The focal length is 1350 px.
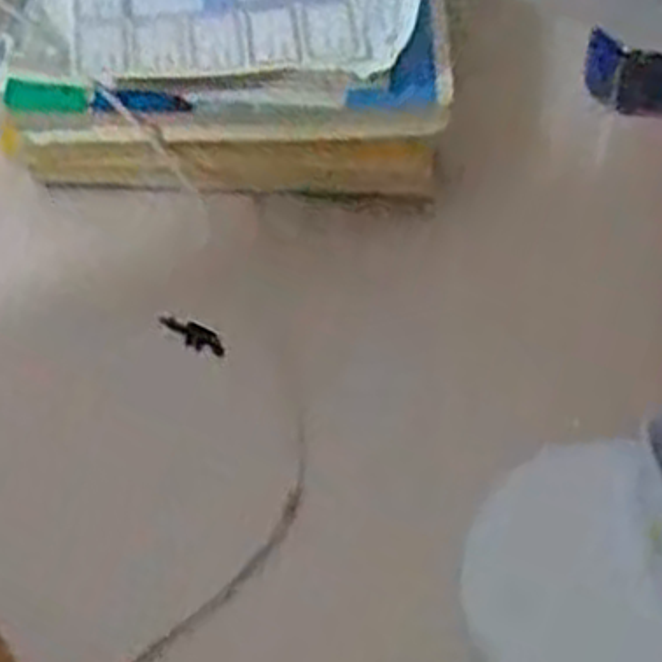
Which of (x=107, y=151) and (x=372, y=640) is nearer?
(x=372, y=640)

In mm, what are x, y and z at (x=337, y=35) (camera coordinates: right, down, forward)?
(3, -152, 706)

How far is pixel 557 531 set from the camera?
0.634 metres

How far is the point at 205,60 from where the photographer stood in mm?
707

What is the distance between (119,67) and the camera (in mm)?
708

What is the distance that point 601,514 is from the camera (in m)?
0.636

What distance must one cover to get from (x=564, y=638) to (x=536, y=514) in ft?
0.225

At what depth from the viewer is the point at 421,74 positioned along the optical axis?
703 mm

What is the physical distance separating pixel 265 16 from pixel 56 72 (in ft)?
0.370

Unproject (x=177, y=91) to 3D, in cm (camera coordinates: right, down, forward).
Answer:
(-8.0, -12.5, 70.9)

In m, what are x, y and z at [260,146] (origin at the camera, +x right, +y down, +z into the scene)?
(-0.038, -0.097, 0.717)

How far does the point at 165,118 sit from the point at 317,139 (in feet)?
0.266

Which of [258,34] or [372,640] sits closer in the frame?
[372,640]

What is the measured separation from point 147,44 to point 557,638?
1.195 feet

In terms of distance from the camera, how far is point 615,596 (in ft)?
1.985

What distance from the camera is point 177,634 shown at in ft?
2.080

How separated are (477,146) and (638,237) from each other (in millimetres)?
104

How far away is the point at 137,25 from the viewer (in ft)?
2.347

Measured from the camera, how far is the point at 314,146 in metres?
0.715

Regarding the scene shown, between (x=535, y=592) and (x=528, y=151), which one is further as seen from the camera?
(x=528, y=151)

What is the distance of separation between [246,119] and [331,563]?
0.236 metres
